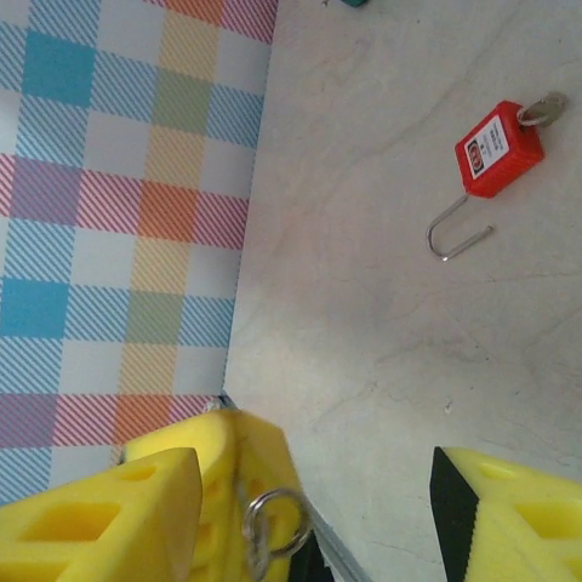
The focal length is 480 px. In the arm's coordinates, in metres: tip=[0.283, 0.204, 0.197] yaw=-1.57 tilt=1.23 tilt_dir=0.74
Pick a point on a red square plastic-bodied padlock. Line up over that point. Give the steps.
Red square plastic-bodied padlock: at (498, 148)
Spot straight below the gripper: right of the image
Error right in the image: about -0.074 m
Error up in the image: about 0.169 m
Image right, in the arm's axes = (cos(yaw), sin(yaw)) = (cos(-1.57), sin(-1.57)) = (0.001, -1.000)
Image up, in the arm's axes = (-sin(yaw), cos(yaw)) = (1.000, 0.001)
Move = error right * image right + error up * image up = -0.074 * (0.001, -1.000) + 0.169 * (1.000, 0.001) = (0.169, 0.074) m
Goal = tip + move = (0.283, 0.204) + (0.169, 0.074) = (0.452, 0.278) m
Length of the move = sqrt(0.169^2 + 0.074^2) = 0.184 m
Already lined up (within 0.02 m)? 0.184 >= 0.02, so no
